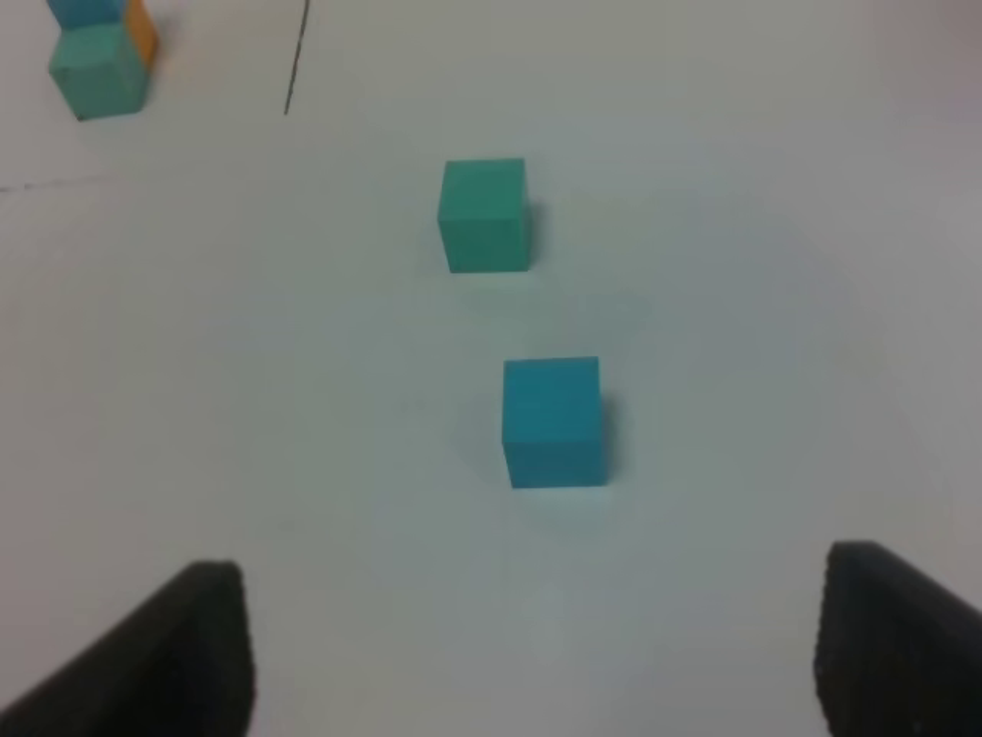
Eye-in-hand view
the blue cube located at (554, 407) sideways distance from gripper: 2.2 cm right
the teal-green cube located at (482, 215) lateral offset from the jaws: 0.6 cm left
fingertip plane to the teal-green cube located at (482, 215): 32.0 cm
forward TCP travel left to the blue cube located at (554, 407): 22.2 cm
